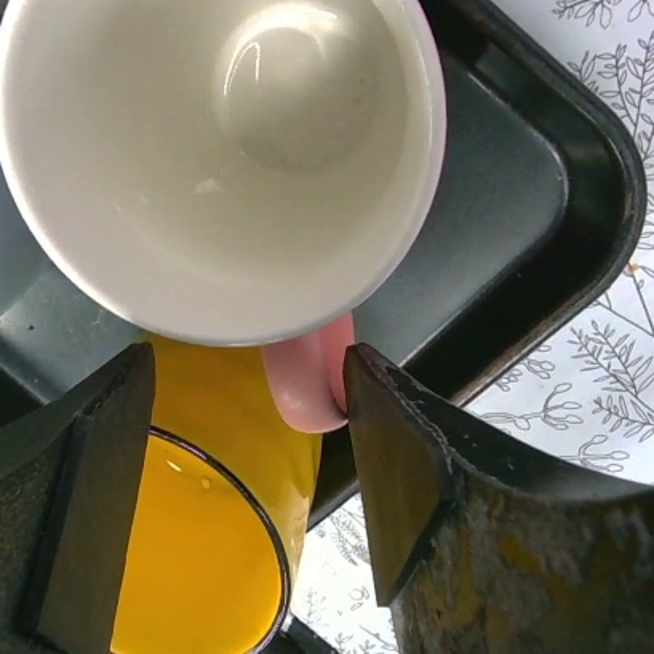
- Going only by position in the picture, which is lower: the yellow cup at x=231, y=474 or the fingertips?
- The yellow cup at x=231, y=474.
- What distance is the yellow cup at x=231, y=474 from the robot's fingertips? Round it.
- About 3 cm.
